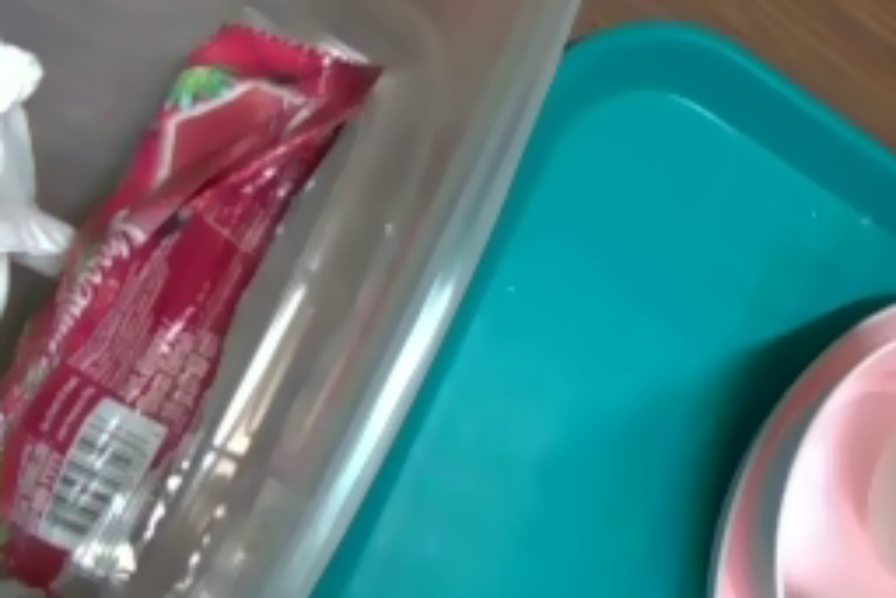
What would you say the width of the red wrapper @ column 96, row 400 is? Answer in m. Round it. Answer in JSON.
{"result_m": 0.04}
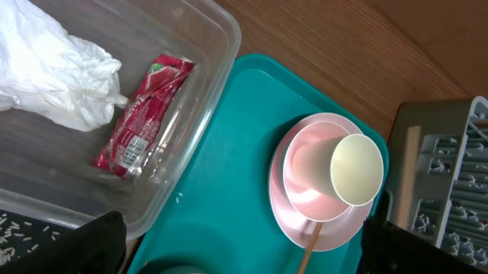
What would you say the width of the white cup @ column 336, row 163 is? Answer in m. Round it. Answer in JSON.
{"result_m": 0.07}
